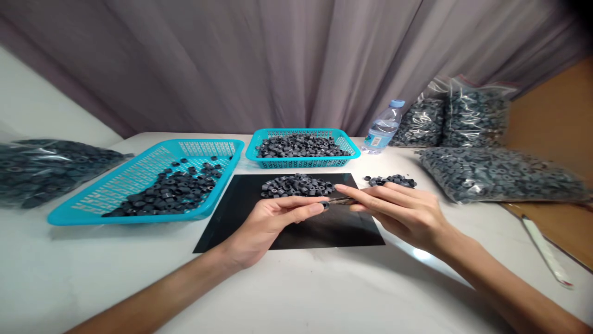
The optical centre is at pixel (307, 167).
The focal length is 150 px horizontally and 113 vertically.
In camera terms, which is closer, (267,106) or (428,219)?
(428,219)

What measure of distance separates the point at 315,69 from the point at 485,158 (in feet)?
1.615

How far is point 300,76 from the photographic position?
0.386 meters

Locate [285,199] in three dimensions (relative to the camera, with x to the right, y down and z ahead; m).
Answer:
(-0.030, 0.058, 0.202)

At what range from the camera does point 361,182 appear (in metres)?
0.359

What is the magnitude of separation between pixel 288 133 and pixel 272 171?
0.656 ft

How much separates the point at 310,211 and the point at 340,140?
35.2 cm

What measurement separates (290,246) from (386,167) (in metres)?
0.350

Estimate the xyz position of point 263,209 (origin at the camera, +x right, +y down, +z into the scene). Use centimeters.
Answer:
(-5.8, 7.4, 19.7)

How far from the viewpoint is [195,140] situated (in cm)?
38.8

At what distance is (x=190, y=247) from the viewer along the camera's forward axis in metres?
0.225

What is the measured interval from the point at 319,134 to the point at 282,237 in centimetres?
39.4

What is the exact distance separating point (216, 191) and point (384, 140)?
1.449 feet

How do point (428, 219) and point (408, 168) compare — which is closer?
point (428, 219)

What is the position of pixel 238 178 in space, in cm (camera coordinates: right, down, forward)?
(-16.2, 3.3, 34.7)

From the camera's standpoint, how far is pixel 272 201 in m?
0.203

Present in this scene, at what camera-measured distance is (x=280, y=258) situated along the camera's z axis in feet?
0.716

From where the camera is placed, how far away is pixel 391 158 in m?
0.456

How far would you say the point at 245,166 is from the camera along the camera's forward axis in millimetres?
392

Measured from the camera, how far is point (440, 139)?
47.7 cm
